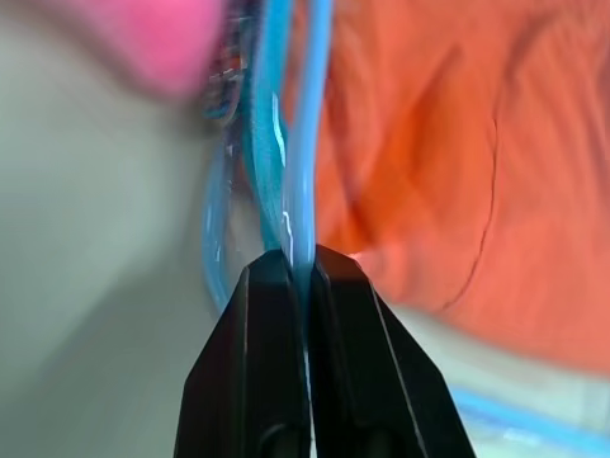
What's the distance to the orange cloth located at (482,132) from the camera position in mm? Answer: Approx. 140 millimeters.
How far does the surface at (410,56) lie from the point of view of this shot in mm? Answer: Approx. 133 millimeters.
Need the farther of the surface at (201,391) and the surface at (4,336) from the camera. Answer: The surface at (4,336).
How far off is the surface at (123,259) from whoever took this picture in mm? Answer: Approx. 101 millimeters.
What's the distance from my viewpoint to the surface at (27,41) in mm? Answer: Approx. 98 millimeters.
In terms of distance to the camera, which is greater: the surface at (512,319) or the surface at (19,178)? Answer: The surface at (512,319).
Distance of the surface at (410,56) relative to the surface at (4,336) in mm? Answer: Approx. 114 millimeters.
